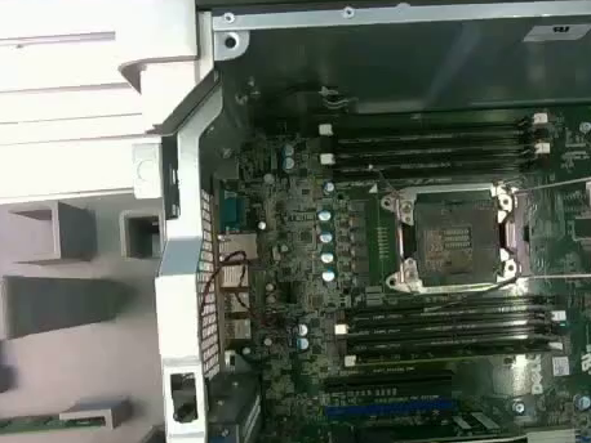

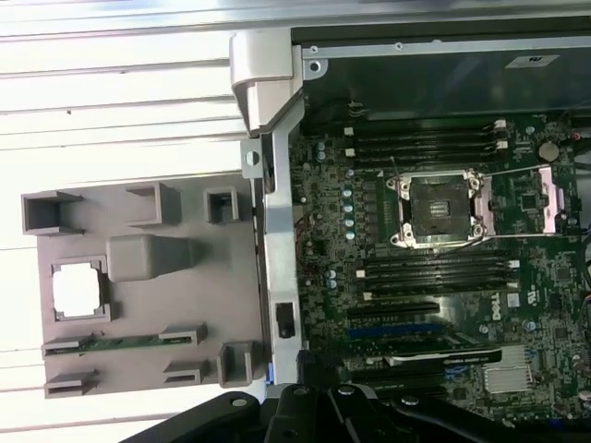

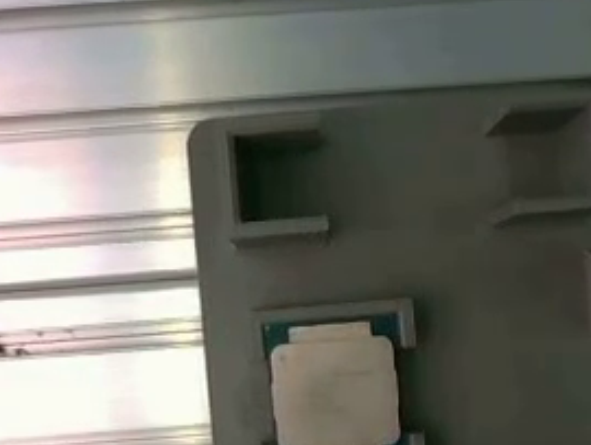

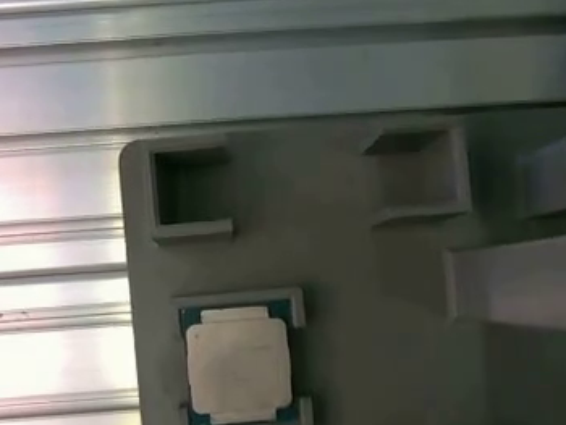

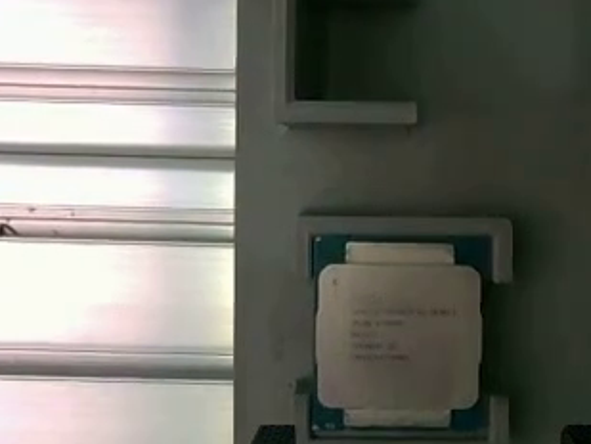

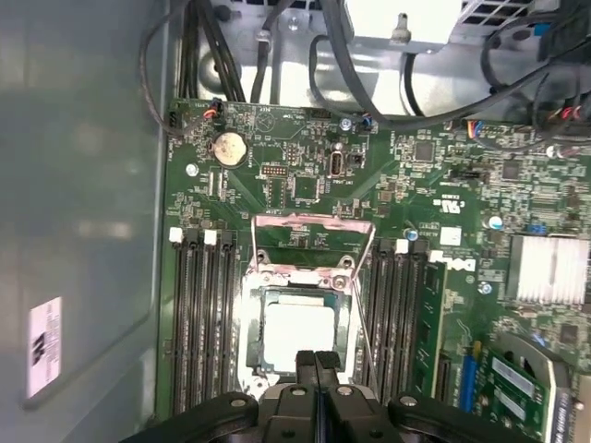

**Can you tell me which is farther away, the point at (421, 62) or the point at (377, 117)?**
Comparing how far the point at (421, 62) and the point at (377, 117) are from the camera, the farther is the point at (421, 62).

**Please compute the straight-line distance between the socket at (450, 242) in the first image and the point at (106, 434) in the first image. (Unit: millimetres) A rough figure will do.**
Between the socket at (450, 242) in the first image and the point at (106, 434) in the first image, the distance is 280 millimetres.

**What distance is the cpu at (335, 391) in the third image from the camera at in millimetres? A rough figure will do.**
In camera coordinates, the cpu at (335, 391) in the third image has a depth of 295 millimetres.

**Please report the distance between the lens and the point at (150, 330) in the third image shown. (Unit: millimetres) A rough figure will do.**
In camera coordinates, the point at (150, 330) in the third image shown has a depth of 320 millimetres.

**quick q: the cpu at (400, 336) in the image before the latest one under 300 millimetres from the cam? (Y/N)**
Y

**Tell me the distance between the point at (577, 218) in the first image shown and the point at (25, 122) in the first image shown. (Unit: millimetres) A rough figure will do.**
As the crow flies, the point at (577, 218) in the first image shown to the point at (25, 122) in the first image shown is 410 millimetres.

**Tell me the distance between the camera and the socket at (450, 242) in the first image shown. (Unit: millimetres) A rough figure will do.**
The camera depth at the socket at (450, 242) in the first image shown is 353 millimetres.

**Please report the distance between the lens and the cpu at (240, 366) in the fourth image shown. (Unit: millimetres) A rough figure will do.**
Relative to the camera, the cpu at (240, 366) in the fourth image shown sits at a depth of 264 millimetres.

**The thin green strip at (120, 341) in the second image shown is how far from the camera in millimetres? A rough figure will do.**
Seen from the camera, the thin green strip at (120, 341) in the second image shown lies at a depth of 355 millimetres.

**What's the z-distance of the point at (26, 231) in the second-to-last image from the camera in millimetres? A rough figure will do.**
Seen from the camera, the point at (26, 231) in the second-to-last image lies at a depth of 229 millimetres.

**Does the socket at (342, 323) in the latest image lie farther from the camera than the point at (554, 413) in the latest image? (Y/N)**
Y

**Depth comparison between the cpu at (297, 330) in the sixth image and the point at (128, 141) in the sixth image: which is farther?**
Between the point at (128, 141) in the sixth image and the cpu at (297, 330) in the sixth image, the one that lies farther from the camera is the cpu at (297, 330) in the sixth image.

